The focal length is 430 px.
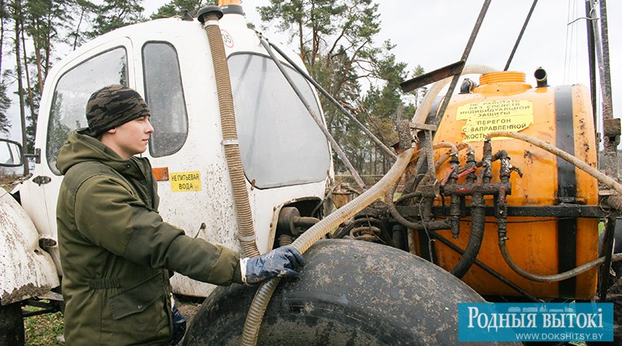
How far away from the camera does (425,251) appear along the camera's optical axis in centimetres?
245

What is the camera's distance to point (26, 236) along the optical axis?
3012 mm

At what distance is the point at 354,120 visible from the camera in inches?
126

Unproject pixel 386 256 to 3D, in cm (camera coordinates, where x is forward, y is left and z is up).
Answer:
(186, -32, -36)

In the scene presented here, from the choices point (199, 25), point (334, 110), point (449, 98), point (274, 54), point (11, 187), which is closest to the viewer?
point (449, 98)

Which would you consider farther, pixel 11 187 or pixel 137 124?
pixel 11 187

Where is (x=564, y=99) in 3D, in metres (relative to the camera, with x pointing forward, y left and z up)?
(2.18, -1.27, 0.37)

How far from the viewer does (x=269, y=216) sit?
271cm

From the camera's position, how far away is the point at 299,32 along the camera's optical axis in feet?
85.9

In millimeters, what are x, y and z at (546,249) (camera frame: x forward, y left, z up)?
(2150, -1164, -377)

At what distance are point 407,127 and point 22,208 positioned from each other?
291 cm

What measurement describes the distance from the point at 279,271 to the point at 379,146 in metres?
1.25

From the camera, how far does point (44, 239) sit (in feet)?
10.3

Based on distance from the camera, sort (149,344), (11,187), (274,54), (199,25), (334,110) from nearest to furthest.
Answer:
(149,344) → (199,25) → (274,54) → (11,187) → (334,110)

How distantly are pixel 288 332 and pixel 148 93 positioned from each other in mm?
1714

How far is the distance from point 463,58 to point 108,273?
1.97m

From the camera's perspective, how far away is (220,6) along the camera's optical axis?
3244 millimetres

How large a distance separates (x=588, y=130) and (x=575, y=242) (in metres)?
0.54

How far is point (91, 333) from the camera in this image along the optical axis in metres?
1.77

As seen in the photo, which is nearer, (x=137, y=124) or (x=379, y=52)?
(x=137, y=124)

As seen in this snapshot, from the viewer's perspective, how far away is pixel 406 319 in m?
1.61

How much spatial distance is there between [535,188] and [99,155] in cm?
200

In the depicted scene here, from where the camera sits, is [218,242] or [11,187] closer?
[218,242]
